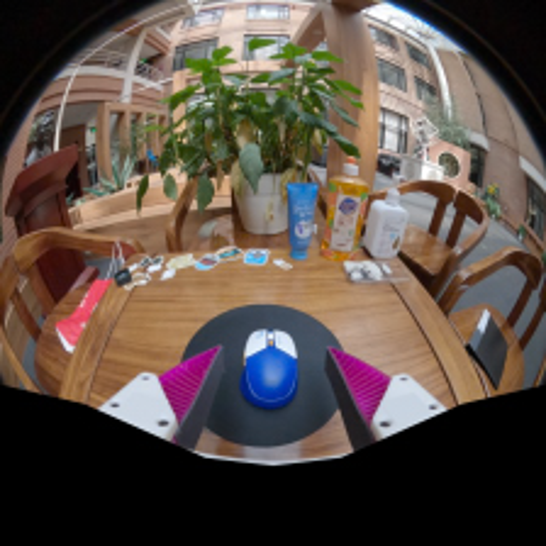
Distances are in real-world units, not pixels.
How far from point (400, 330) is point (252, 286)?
267 mm

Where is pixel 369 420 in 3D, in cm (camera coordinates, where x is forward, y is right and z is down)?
(6.7, 4.1, 6.4)

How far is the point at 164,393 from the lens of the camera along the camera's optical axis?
3.30 inches

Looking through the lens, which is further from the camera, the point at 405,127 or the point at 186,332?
the point at 405,127

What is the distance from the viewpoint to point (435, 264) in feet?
2.443

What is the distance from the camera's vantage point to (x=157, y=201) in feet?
5.465

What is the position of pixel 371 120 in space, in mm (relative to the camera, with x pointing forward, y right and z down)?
(1088, 695, -1072)

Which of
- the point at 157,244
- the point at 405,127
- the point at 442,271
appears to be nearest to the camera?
the point at 442,271

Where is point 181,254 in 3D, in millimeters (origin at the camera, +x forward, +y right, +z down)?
(466, -214, -41)

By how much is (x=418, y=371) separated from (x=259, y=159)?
64.6 cm

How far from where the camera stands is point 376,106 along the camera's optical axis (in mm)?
1010

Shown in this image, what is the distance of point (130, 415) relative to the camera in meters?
0.058

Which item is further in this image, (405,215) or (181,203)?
(181,203)

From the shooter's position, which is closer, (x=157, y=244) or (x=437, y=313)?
(x=437, y=313)

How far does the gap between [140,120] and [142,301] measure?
6.622 m

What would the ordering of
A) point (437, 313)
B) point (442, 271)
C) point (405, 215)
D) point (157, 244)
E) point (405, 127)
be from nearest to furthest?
point (437, 313) < point (405, 215) < point (442, 271) < point (157, 244) < point (405, 127)

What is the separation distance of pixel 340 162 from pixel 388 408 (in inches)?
63.96

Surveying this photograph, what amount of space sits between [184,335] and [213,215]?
1234 mm

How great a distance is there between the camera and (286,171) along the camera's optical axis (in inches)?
28.99

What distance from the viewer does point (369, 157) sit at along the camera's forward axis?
1262mm

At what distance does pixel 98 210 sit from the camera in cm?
161.9

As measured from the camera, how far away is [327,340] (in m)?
0.279

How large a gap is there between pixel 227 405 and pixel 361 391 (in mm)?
167
